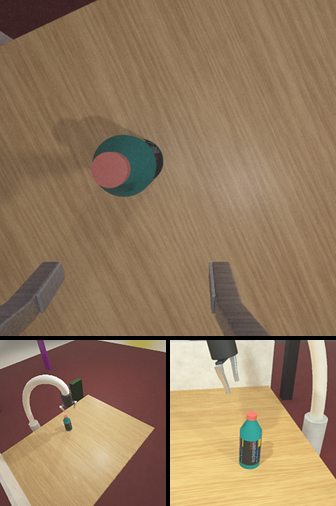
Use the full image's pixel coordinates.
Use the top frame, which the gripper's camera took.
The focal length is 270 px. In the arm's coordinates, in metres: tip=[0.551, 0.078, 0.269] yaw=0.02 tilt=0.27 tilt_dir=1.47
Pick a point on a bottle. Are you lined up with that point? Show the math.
Bottle: at (118, 166)
Where the gripper would land: (167, 189)
Offset right in the image ≈ -0.029 m
Offset up in the image ≈ 0.047 m
Image right, in the arm's axes = (cos(yaw), sin(yaw)) = (cos(0.02), sin(0.02)) = (1.000, 0.020)
Image up, in the arm's axes = (-sin(yaw), cos(yaw)) = (-0.020, 1.000)
Move = offset right × image right + offset up × image up = -0.029 × (1.000, 0.020) + 0.047 × (-0.020, 1.000) = (-0.030, 0.046) m
Target = tip + move = (0.551, 0.078) + (-0.030, 0.046) = (0.521, 0.124) m
Length of the move = √((-0.030)² + 0.046²) = 0.055 m
Lined up (within 0.02 m)? 0.055 ≥ 0.02, so no
